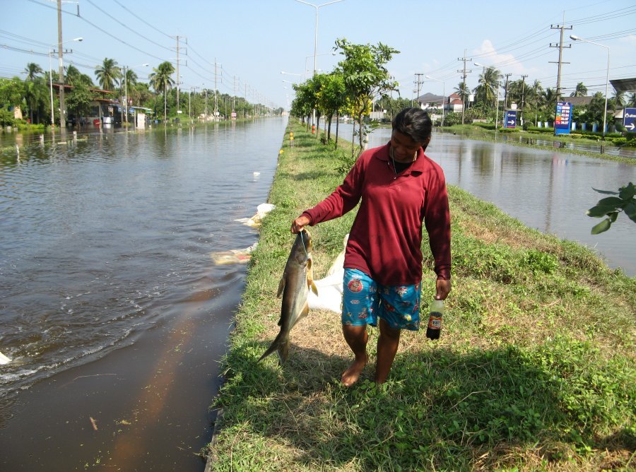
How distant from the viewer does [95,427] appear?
400 cm

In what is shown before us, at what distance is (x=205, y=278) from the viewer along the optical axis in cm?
763

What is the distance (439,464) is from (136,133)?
49625 mm

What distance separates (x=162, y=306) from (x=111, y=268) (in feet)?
6.48

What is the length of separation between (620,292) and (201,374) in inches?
177

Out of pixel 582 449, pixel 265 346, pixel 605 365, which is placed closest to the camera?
pixel 582 449

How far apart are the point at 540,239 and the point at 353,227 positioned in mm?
5558

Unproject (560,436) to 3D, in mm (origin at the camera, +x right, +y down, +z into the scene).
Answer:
(1341, 1106, 2943)

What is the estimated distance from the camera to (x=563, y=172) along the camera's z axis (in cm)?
1945

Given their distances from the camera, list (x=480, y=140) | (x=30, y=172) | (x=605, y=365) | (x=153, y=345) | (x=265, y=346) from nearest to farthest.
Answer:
(x=605, y=365) → (x=265, y=346) → (x=153, y=345) → (x=30, y=172) → (x=480, y=140)

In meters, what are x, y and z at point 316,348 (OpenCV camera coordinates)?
(-0.01, 0.91, 4.30)

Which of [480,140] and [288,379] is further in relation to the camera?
[480,140]

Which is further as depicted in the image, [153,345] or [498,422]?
[153,345]

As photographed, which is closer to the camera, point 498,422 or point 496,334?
point 498,422

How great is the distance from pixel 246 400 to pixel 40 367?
8.28ft

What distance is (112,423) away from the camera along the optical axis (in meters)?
4.04

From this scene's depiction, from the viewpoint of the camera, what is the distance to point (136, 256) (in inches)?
344

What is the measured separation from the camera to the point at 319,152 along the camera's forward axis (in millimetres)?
23438

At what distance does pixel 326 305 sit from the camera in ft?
16.9

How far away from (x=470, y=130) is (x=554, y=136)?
20350 millimetres

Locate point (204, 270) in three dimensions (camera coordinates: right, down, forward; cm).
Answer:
(-170, 52, 799)

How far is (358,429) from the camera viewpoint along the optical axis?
10.4 ft

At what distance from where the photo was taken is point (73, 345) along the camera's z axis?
5473mm
